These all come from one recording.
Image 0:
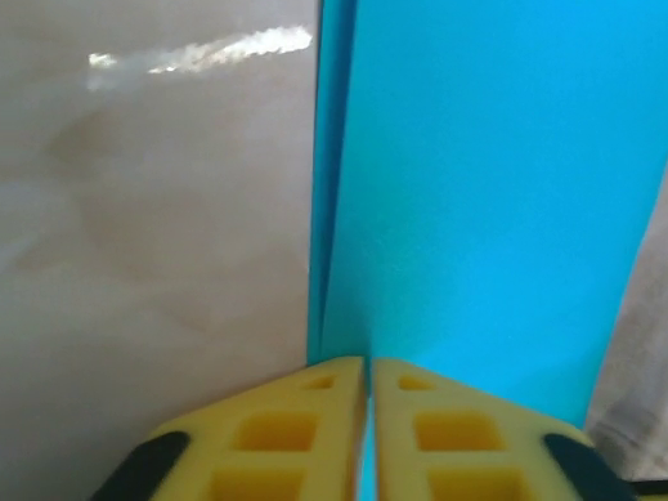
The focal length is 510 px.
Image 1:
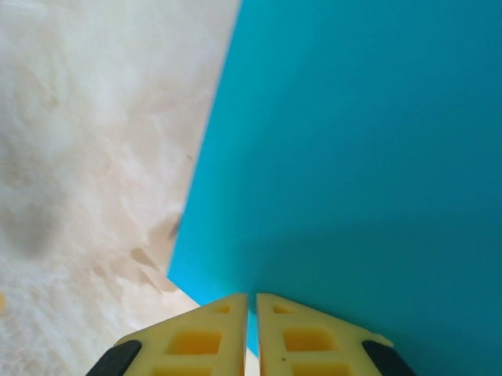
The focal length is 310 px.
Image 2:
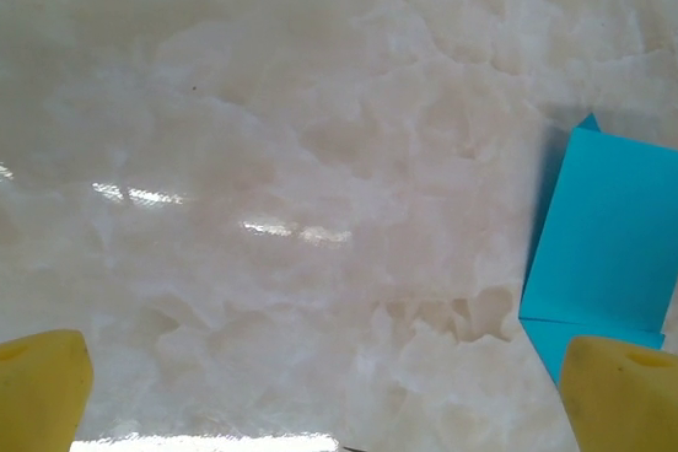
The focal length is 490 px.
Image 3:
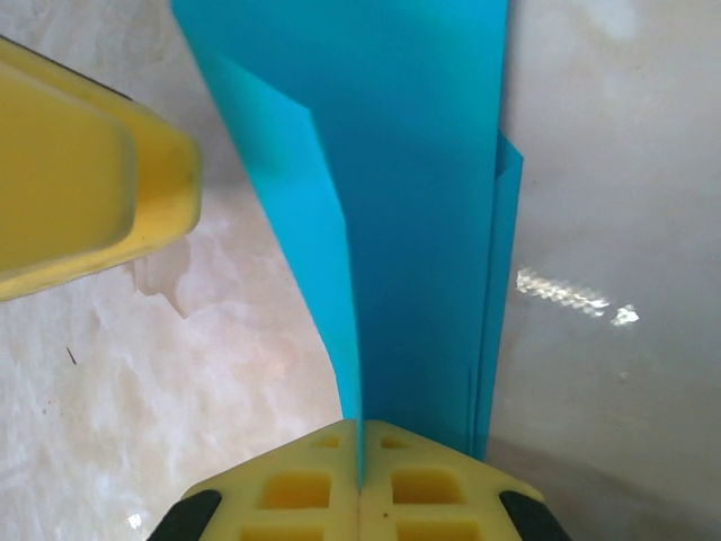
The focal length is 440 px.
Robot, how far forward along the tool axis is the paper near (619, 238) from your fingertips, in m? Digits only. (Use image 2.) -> 0.149
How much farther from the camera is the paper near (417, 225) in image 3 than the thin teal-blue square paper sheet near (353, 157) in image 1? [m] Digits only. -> 0.024
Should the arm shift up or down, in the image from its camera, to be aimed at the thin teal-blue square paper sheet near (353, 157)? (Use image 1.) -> up
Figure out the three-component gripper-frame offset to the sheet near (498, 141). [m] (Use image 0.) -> right: 0.025, up: 0.039 and forward: 0.022
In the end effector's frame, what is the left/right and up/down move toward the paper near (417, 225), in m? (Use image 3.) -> right: 0.011 and up: 0.042
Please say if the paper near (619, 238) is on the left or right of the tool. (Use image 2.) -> right
